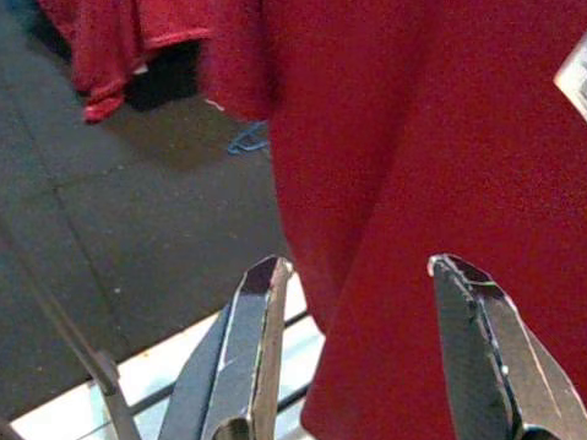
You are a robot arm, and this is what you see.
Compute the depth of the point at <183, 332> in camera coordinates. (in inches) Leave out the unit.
36.7

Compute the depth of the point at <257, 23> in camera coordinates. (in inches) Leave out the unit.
14.4

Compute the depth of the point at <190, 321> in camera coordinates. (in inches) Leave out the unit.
37.2

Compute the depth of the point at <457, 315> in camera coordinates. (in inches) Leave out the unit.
3.6

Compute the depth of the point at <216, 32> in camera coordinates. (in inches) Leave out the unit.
15.1

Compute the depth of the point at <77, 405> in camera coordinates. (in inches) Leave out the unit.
33.7

